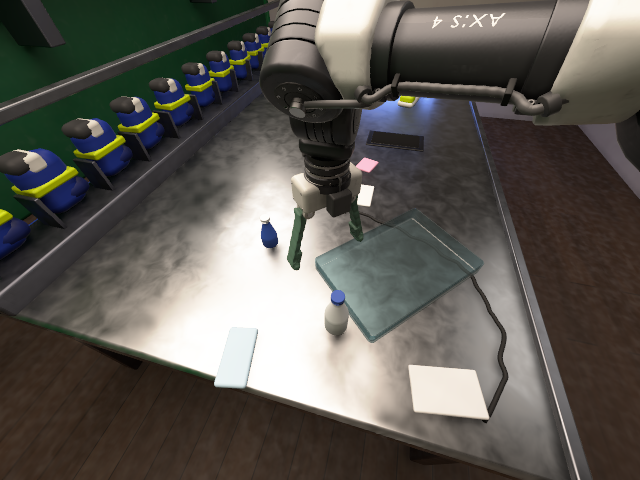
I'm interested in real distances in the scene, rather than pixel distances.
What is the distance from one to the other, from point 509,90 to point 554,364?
661 mm

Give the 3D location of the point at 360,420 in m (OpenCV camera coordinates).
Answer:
(0.080, 0.354, 0.513)

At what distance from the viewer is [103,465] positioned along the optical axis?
1.084m

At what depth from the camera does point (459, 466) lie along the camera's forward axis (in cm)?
106.6

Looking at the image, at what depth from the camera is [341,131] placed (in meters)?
0.289

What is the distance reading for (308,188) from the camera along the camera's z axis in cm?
35.4

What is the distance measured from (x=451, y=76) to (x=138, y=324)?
0.787m

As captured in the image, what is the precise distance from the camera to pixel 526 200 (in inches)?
84.81

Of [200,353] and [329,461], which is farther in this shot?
[329,461]

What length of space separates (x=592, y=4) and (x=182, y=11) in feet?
6.264

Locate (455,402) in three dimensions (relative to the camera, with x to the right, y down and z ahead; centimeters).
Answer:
(26.8, 32.1, 51.6)

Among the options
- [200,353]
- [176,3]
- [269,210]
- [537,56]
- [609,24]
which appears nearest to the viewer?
[609,24]

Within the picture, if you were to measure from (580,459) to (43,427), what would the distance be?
1.899m

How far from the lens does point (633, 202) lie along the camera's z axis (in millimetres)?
2119

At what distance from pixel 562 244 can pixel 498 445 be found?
1.961 metres

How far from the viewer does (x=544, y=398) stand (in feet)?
1.746

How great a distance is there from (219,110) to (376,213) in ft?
3.284

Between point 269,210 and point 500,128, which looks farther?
point 500,128

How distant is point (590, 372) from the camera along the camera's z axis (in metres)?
1.291

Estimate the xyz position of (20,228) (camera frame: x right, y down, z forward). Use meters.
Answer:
(-0.799, -0.031, 0.697)

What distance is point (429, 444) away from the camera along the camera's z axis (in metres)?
0.487

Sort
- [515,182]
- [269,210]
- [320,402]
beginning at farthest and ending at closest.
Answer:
[515,182] → [269,210] → [320,402]

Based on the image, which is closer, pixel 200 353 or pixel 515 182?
pixel 200 353
